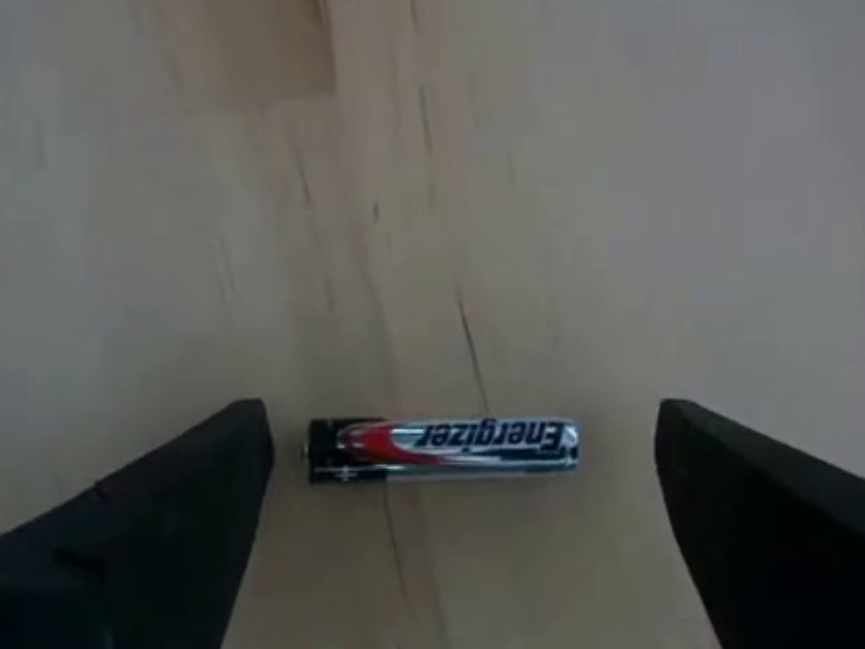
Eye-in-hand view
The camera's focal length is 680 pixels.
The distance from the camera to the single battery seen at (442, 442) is 0.11 m.
